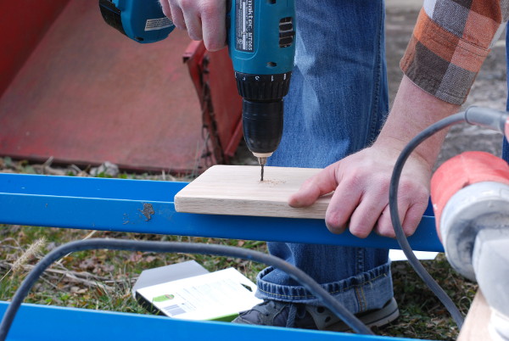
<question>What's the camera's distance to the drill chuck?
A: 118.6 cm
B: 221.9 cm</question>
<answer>A</answer>
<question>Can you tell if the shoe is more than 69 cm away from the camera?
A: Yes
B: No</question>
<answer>A</answer>
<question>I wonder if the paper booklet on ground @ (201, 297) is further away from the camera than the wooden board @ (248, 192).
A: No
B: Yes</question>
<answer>B</answer>
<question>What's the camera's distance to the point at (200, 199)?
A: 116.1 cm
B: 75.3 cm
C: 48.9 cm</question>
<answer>A</answer>
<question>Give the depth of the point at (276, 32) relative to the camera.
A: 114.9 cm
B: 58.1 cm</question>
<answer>A</answer>
